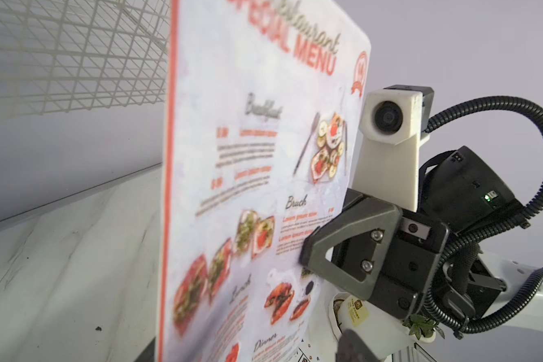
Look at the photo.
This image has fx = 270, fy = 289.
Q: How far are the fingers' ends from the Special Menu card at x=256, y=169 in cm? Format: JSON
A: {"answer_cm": 5.7}
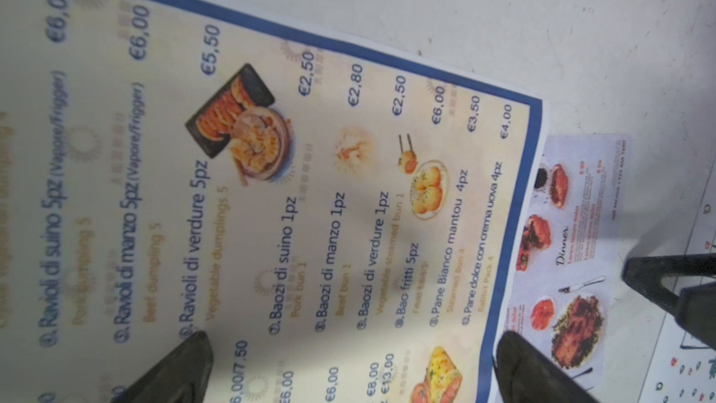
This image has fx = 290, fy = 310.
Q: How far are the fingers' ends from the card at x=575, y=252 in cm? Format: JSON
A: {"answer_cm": 12.8}
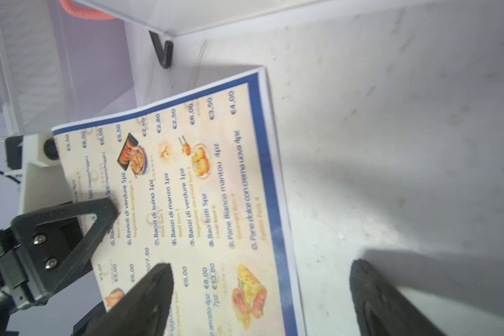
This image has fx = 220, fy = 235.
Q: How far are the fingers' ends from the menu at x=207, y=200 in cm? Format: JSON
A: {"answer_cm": 7.9}
